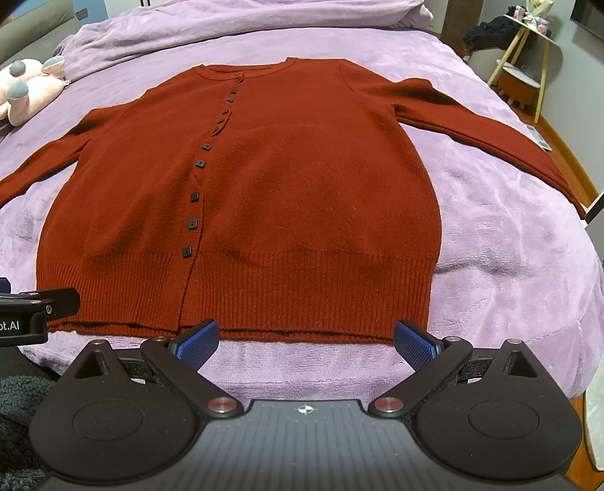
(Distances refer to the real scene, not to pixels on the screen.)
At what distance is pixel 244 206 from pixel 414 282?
17.3 cm

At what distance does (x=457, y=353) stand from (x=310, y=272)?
0.570 ft

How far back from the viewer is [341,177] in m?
0.273

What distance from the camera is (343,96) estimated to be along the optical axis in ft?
1.244

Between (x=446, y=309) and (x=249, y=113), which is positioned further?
(x=249, y=113)

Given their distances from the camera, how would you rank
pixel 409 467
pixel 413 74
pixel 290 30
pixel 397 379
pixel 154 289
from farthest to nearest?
pixel 290 30
pixel 413 74
pixel 154 289
pixel 397 379
pixel 409 467

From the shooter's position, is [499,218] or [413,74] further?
[413,74]

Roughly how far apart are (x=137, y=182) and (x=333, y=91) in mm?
318

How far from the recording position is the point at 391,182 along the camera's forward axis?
0.899 feet

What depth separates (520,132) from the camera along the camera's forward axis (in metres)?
0.370

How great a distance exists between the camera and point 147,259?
25.0cm

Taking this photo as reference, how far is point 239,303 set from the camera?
24.0 centimetres

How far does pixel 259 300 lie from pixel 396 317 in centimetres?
11.9

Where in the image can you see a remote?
(539, 139)

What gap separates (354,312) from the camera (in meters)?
0.231

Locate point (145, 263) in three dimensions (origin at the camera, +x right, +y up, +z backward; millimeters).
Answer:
(-161, -5, -249)

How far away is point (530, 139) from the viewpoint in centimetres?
36.6

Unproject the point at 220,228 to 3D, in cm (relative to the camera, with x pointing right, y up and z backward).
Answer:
(-8.2, 2.9, -26.0)
